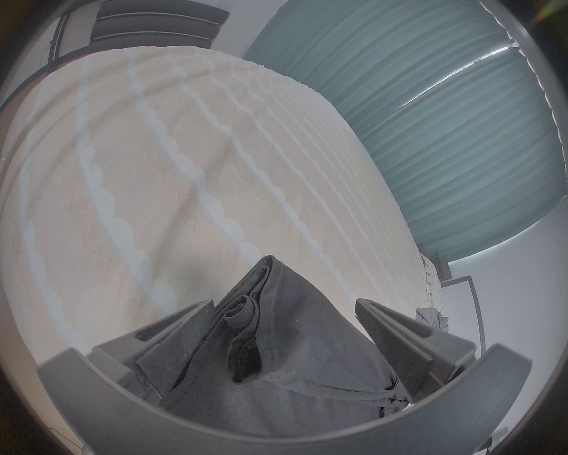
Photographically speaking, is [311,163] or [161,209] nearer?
[161,209]

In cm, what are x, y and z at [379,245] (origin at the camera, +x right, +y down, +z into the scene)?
(25.7, 4.8, 36.9)

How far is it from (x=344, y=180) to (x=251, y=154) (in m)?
0.267

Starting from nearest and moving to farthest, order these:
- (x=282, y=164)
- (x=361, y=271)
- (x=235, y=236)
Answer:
(x=235, y=236)
(x=282, y=164)
(x=361, y=271)

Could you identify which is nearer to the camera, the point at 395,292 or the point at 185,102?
the point at 185,102

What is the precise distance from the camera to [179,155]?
0.393 ft

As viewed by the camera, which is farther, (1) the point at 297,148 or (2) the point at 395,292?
(2) the point at 395,292

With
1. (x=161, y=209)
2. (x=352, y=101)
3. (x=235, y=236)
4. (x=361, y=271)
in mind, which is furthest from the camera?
(x=352, y=101)

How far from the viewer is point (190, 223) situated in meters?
0.111

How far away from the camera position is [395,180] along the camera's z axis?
1.206 meters

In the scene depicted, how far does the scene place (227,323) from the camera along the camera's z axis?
0.308 feet

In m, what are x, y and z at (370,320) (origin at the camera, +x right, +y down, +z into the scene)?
(0.049, 0.052, 0.071)

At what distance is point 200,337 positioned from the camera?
70mm

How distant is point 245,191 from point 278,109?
10.40 inches

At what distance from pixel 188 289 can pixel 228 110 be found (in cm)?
23.9

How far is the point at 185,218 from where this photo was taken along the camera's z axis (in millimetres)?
109

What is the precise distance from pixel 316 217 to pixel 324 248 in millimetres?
46

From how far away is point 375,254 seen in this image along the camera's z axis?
33.1 cm

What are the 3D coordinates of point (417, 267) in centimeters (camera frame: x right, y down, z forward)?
(85.9, 25.9, 77.2)

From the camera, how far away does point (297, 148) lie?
10.50 inches

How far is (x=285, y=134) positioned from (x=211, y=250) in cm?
24.8

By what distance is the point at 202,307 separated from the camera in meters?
0.076

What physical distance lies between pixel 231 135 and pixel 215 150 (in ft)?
0.131
